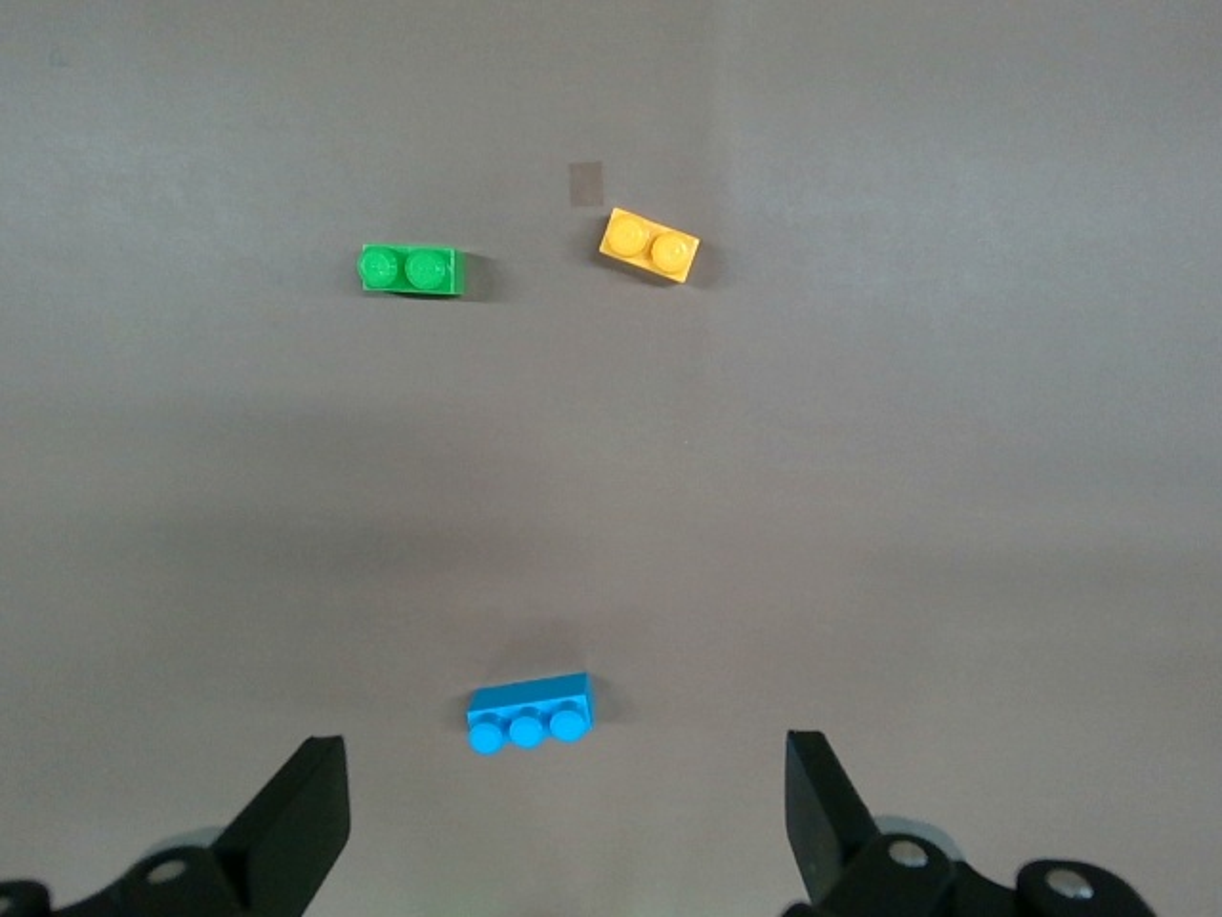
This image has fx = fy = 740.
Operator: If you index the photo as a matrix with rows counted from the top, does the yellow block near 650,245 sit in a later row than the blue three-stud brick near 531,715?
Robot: no
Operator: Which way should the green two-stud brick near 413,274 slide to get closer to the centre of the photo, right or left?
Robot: right
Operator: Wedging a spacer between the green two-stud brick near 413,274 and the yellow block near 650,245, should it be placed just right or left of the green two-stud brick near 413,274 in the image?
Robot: right
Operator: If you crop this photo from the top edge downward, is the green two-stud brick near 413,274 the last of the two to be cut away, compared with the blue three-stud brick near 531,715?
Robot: no
